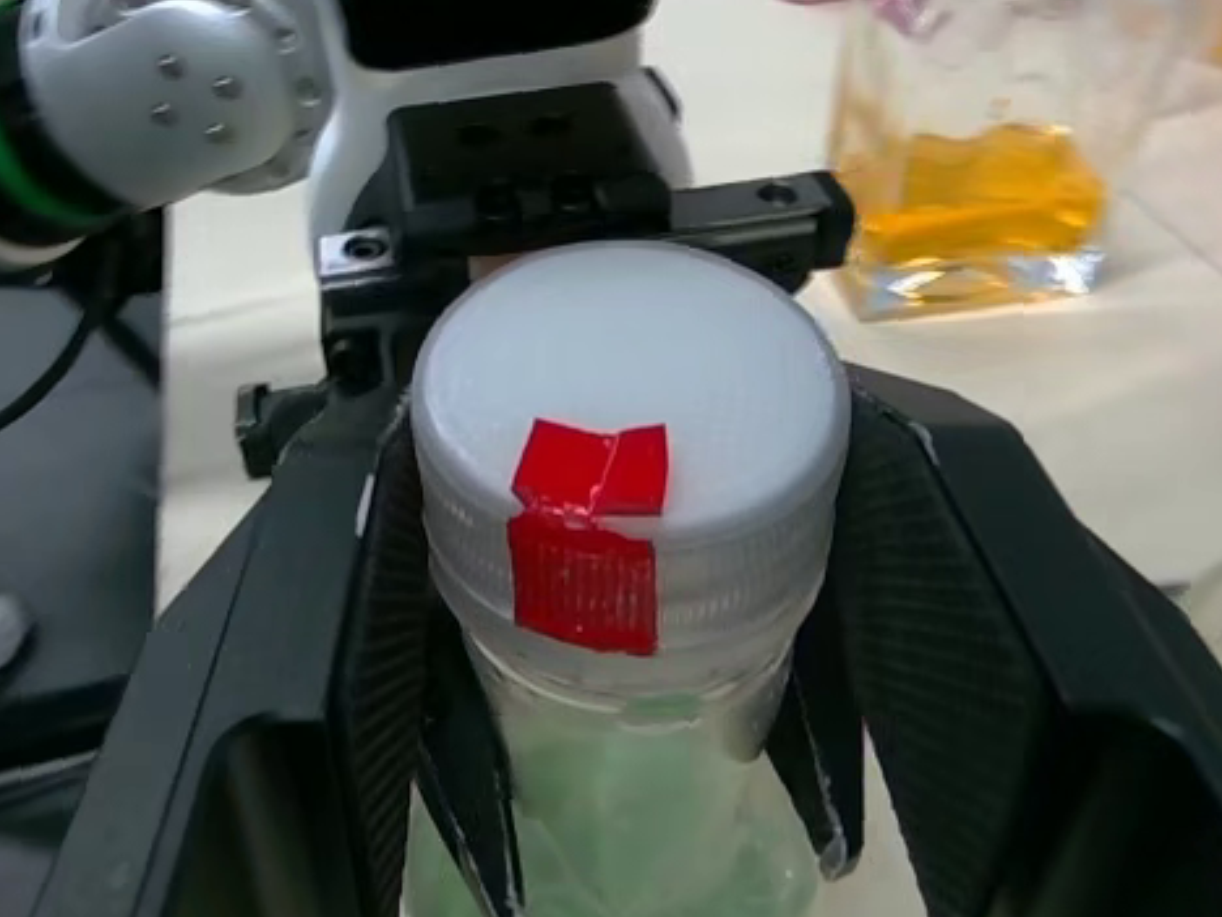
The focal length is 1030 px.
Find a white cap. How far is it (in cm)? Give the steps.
Location: (588, 338)
Endpoints: (630, 244), (630, 691)
Apparent size = 691 - 244 = 447 px
Actual size: about 3.9 cm
Depth = focal length * actual size / apparent size = 1030 * 3.9 / 447 = 9.0 cm
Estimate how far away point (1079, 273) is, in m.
0.383
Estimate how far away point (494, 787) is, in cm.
10.3
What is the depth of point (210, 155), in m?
0.223
